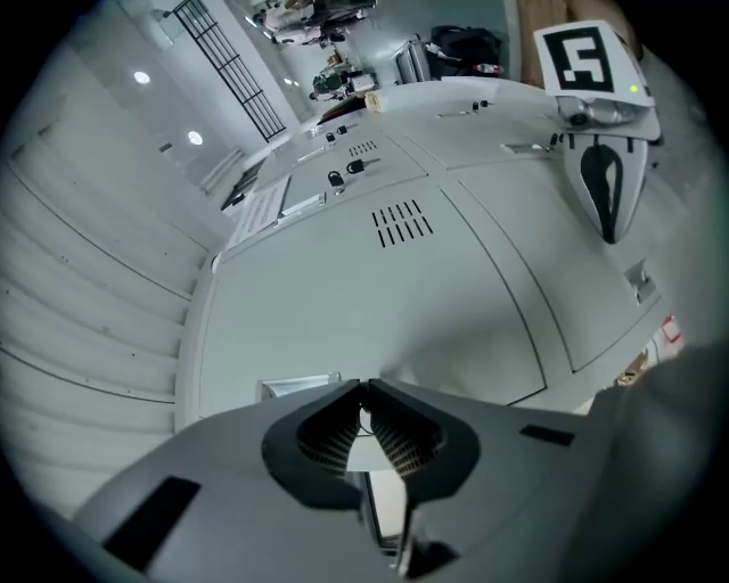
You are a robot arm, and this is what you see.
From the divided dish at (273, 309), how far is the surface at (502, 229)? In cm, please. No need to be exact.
I can't see the divided dish here.
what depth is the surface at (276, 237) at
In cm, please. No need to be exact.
~27 centimeters
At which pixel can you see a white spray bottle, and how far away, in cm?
I can't tell, because I don't see any white spray bottle.
